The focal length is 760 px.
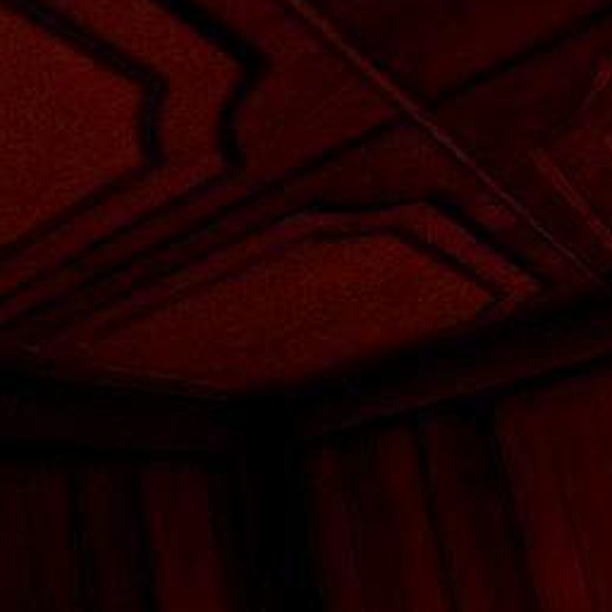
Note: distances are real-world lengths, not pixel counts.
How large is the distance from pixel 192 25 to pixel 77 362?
775mm

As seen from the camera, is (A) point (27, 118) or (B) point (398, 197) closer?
(A) point (27, 118)

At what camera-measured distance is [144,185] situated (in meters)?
0.77

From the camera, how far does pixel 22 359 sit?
118 centimetres

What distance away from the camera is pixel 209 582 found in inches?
58.9

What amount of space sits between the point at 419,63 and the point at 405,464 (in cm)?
106

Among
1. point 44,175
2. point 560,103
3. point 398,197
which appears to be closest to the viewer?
point 44,175

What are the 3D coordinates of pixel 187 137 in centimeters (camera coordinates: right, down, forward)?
(-11, -15, 71)

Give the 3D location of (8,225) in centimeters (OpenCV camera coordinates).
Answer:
(-31, -8, 80)

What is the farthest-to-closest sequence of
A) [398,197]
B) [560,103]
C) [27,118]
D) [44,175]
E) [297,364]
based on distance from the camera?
[297,364]
[398,197]
[560,103]
[44,175]
[27,118]

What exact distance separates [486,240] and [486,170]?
0.67ft

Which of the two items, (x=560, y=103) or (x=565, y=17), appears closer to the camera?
(x=565, y=17)

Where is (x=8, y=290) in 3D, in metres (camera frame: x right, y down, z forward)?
(-0.37, -0.01, 0.94)

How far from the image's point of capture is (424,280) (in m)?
1.18

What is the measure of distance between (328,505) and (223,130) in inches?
44.4

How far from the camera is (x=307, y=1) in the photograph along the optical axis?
23.0 inches

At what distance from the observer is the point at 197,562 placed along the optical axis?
1488mm

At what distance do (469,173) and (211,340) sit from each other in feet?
1.79

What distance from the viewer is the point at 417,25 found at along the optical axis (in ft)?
2.07

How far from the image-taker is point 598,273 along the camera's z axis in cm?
130

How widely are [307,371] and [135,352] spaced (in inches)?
16.7

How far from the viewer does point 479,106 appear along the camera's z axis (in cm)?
76
